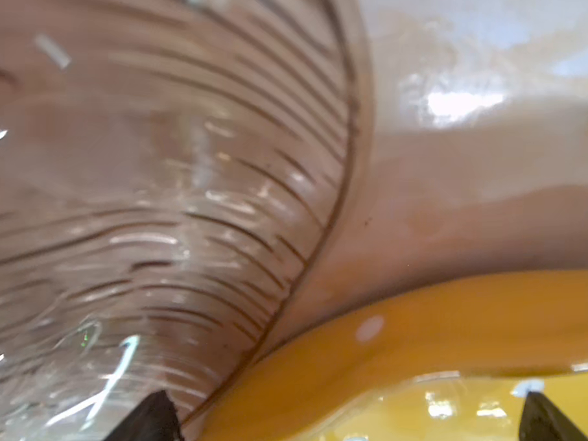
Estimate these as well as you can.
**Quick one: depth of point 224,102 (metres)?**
I'd estimate 0.064 metres.

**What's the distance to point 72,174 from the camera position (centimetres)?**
I'd estimate 7.0 centimetres.

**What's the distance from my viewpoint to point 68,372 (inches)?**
It's roughly 4.2 inches from the lens.

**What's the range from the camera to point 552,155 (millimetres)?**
That's 79 millimetres.

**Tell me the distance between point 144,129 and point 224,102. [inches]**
Roughly 0.5 inches.

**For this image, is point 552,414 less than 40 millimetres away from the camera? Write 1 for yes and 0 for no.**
0

